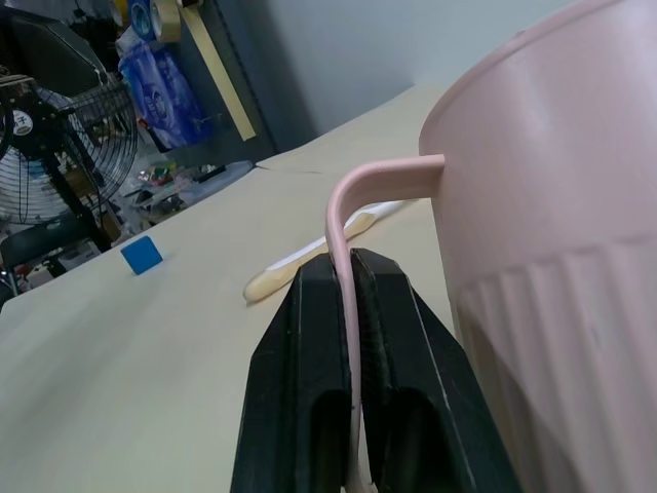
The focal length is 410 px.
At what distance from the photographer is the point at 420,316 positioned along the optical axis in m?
0.068

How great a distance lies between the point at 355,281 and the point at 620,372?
4.5 cm

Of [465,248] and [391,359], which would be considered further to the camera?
[465,248]

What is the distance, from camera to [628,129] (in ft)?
0.222

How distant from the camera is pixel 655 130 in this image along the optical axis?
6.5 centimetres

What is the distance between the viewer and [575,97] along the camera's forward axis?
2.88 inches

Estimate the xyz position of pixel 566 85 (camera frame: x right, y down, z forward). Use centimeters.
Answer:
(4.5, -2.9, 7.4)

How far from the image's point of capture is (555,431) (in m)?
0.068

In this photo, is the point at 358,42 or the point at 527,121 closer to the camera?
the point at 527,121

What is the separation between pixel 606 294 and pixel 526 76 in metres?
0.042

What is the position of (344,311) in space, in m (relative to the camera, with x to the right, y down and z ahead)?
(0.004, 0.011, 0.068)

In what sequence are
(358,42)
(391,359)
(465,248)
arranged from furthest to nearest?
(358,42), (465,248), (391,359)

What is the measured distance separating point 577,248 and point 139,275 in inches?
18.63

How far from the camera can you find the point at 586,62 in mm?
71

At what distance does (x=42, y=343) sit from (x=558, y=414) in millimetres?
456

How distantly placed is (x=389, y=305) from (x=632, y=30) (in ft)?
0.206

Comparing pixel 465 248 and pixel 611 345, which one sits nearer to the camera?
pixel 611 345

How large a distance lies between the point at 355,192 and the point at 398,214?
0.233m

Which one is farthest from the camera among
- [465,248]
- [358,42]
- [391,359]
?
[358,42]

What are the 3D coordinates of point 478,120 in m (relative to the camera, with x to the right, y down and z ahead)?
(0.032, -0.025, 0.082)

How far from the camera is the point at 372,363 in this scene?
2.58 inches

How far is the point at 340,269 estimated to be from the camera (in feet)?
0.252

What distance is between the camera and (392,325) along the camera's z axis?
66 millimetres
